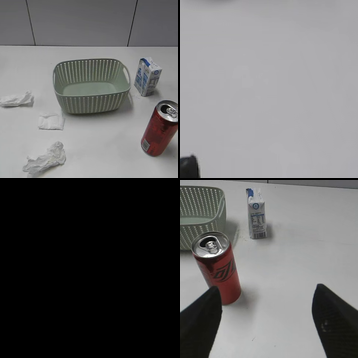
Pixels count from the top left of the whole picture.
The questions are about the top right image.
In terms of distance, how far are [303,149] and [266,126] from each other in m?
0.049

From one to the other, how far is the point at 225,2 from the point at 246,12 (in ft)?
0.131

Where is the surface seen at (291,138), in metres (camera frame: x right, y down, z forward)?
(0.023, 0.051, 0.418)

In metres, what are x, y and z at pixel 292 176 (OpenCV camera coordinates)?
(0.022, 0.084, 0.388)

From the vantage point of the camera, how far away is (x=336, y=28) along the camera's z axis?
535mm

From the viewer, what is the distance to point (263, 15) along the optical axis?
1.845ft

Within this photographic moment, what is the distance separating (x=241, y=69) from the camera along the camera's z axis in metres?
0.491

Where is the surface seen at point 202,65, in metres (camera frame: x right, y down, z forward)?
(-0.080, -0.028, 0.499)

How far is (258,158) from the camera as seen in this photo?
405 mm

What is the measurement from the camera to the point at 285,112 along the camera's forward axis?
1.452ft

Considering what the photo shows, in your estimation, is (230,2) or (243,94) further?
(230,2)

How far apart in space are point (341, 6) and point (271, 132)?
0.781 ft

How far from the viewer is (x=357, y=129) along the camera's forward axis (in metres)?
0.420

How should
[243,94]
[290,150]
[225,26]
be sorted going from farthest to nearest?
[225,26], [243,94], [290,150]

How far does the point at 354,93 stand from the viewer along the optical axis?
1.494ft

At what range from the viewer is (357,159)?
15.60 inches

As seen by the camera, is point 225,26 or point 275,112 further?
point 225,26

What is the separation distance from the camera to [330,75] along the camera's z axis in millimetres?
477

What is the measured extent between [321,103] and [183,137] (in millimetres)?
150

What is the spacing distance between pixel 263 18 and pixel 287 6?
4.3cm

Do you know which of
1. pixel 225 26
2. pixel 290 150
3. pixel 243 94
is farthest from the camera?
pixel 225 26

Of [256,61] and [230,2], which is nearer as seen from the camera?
[256,61]

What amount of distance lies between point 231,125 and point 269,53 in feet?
0.386
